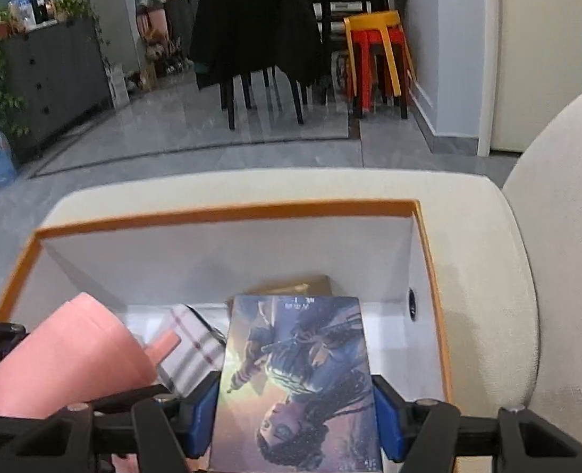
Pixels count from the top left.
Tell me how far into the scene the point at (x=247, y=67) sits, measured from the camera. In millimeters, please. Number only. 1841
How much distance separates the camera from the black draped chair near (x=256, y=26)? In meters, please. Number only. 1.701
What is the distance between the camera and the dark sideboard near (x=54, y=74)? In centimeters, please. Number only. 241.3
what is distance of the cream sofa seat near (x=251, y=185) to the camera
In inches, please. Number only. 17.8
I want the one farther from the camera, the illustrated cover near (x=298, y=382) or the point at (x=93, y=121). point at (x=93, y=121)
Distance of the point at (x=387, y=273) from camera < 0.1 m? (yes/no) No.
